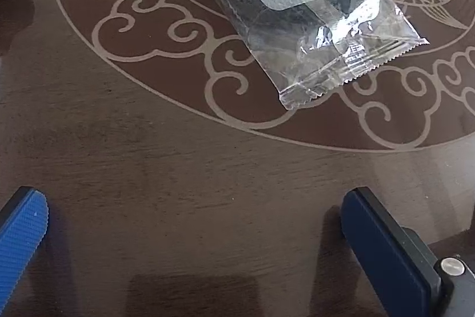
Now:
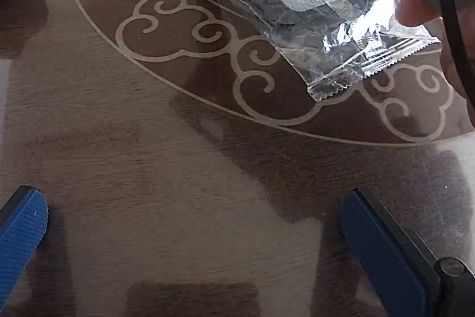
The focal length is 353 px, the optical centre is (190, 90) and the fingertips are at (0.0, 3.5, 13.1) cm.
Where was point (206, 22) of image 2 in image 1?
[182, 21]
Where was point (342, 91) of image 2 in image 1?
[317, 97]
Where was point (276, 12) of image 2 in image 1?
[254, 11]
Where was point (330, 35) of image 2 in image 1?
[308, 38]
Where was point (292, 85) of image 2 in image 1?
[265, 89]
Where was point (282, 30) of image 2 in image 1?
[258, 31]
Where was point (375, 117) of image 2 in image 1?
[354, 121]
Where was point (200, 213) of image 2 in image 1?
[181, 213]
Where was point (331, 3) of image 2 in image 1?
[311, 2]
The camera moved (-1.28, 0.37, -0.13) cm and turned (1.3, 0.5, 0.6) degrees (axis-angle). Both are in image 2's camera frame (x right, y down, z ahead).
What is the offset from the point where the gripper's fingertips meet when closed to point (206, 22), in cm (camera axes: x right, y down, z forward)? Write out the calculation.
Match in image 1: (182, 21)
Lens distortion: small
Without the rotation = (182, 21) rotated by (-1.3, -0.5, -0.6) degrees = (178, 29)
Shift in x = 178 - 206 = -28 px
Pixels from centre = 178 - 190 = -12 px
Depth = (focal length * move right - pixels from centre * move ahead) / shift = (353 * (-1.28) - (-12) * (-0.13)) / (-28) = (-451.84 - 1.56) / (-28) = -453.4 / (-28) = 16.2 cm
Right of the camera = (x - centre x) * depth / focal length = (206 - 190) * 16.2 / 353 = 0.7 cm
Down from the camera = (y - centre y) * depth / focal length = (22 - 90) * 16.2 / 353 = -3.1 cm
Offset = (right, down, depth) - fingertips = (0.7, -3.1, 16.2) - (0.0, 3.5, 13.1) = (0.7, -6.6, 3.1) cm
Would the fingertips close on that exact spot? no
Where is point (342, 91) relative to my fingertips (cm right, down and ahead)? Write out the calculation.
Match in image 1: (317, 97)
Lens distortion: too large to triangulate
Depth by eye ≈ 14.4 cm
Right of the camera ≈ 6.6 cm
Down from the camera ≈ 0.0 cm
Offset = (right, down, depth) - fingertips = (6.6, 0.0, 14.4) - (0.0, 3.5, 13.1) = (6.6, -3.5, 1.3) cm
Would the fingertips close on that exact spot? no
